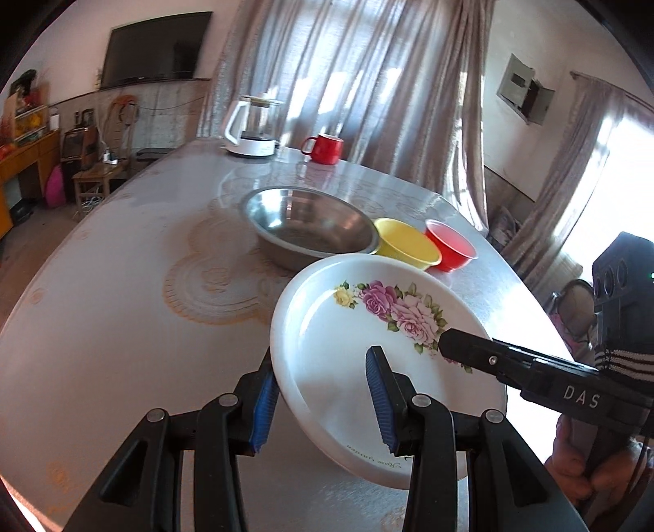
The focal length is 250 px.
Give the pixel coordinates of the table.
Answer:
(101, 294)

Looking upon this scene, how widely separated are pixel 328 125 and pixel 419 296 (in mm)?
1791

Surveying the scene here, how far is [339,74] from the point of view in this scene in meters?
1.259

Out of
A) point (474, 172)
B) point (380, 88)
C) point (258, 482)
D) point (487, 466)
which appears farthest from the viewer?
point (474, 172)

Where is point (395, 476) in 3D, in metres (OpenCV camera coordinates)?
(0.026, 0.070, 0.070)

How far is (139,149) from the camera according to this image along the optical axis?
1.374m

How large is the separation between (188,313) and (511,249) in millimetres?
2580

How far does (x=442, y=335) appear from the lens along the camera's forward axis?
0.446 feet

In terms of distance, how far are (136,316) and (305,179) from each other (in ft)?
1.525

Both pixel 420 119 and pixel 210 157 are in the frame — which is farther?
pixel 420 119

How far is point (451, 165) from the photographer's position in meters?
1.566

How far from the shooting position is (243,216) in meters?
0.248

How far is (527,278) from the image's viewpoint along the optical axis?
1763mm

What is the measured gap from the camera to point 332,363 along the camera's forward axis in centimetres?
12.7

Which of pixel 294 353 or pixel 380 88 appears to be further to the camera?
pixel 380 88

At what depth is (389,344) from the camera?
151 millimetres

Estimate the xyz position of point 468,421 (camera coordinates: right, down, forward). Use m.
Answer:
(0.050, 0.047, 0.067)

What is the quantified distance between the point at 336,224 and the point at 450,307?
0.714ft
